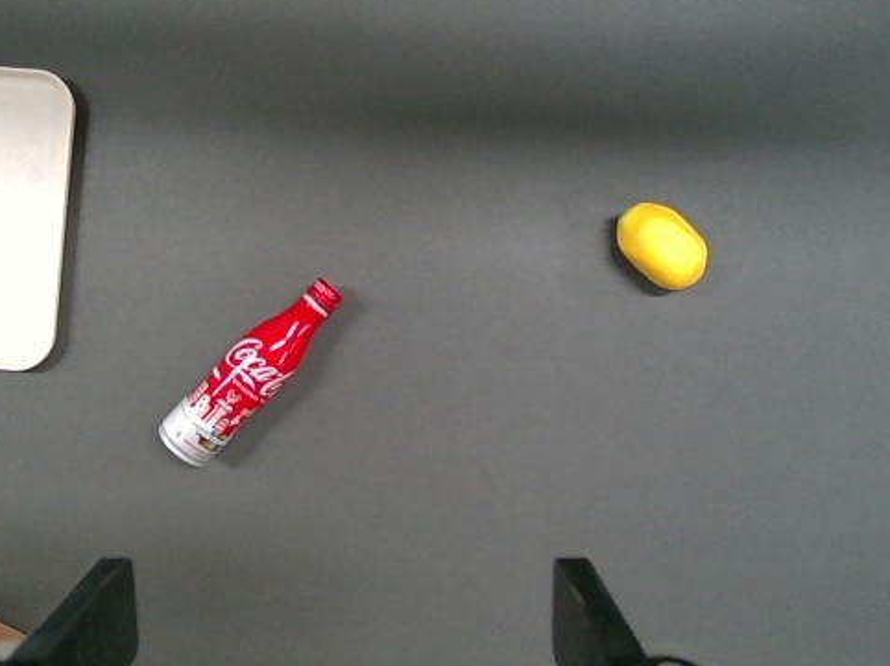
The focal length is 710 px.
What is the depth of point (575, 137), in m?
0.626
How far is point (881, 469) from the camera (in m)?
0.627
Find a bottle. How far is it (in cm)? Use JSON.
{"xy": [264, 358], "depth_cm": 59.8}
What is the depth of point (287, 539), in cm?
63.8
